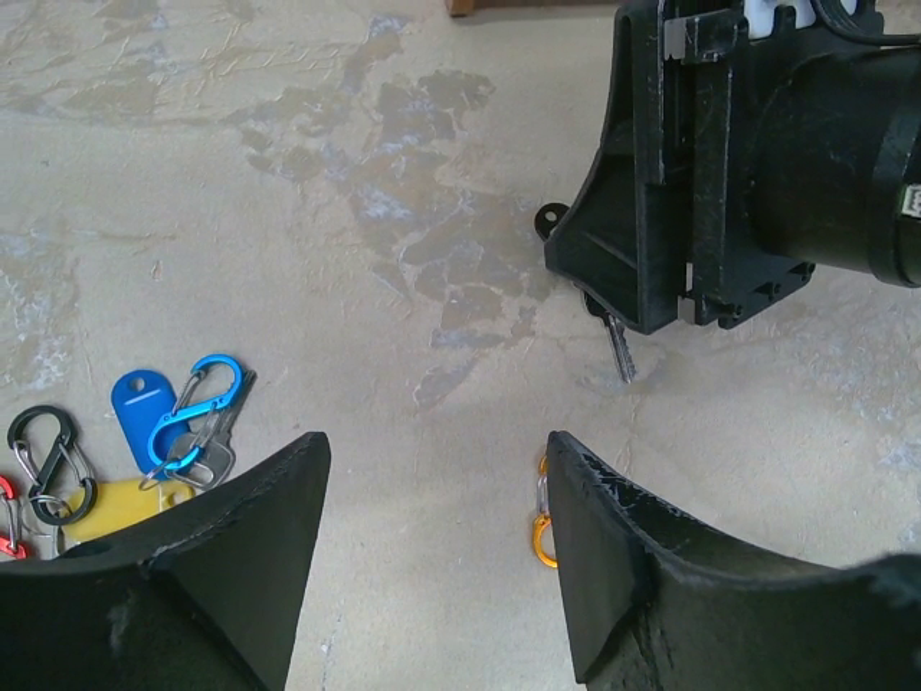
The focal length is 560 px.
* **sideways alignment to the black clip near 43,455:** left: 16.4 centimeters
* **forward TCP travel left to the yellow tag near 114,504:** 2.4 centimeters
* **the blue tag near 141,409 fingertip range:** 15.2 centimeters
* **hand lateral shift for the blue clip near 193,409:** left: 10.5 centimeters
